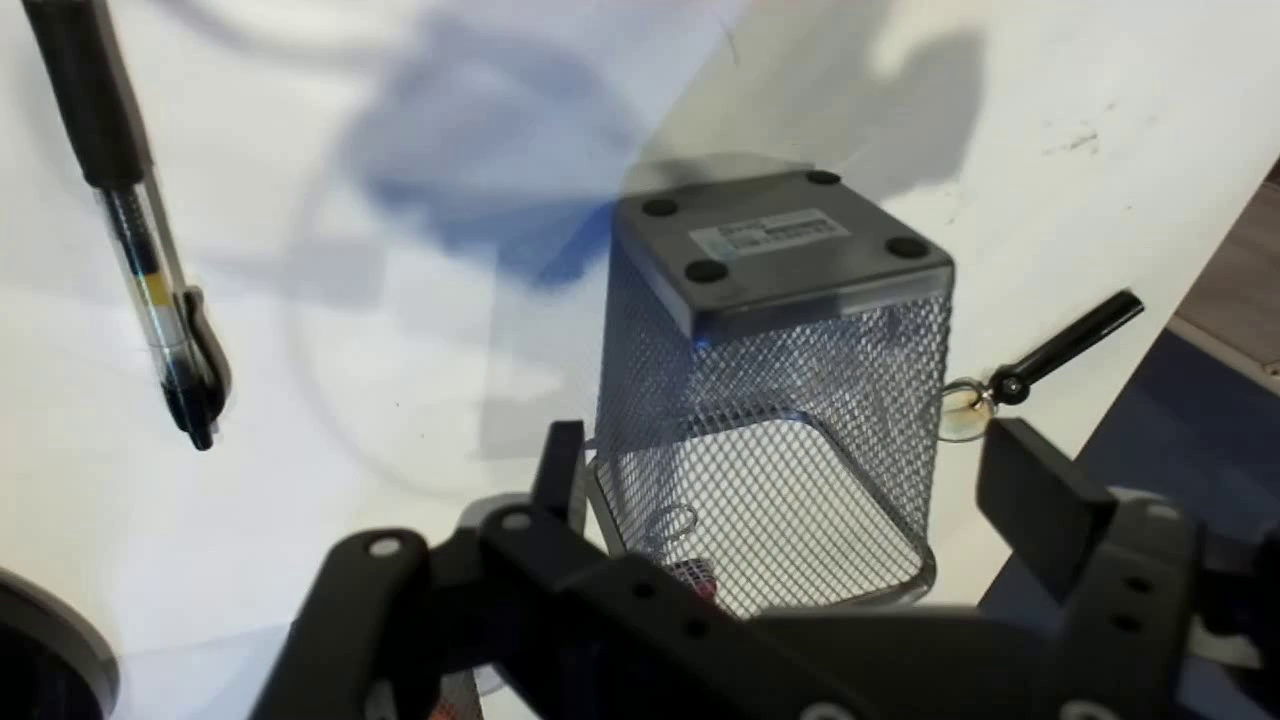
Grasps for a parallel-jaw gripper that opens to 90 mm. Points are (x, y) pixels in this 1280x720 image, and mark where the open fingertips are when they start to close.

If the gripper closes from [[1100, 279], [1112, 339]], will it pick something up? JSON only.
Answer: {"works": true}

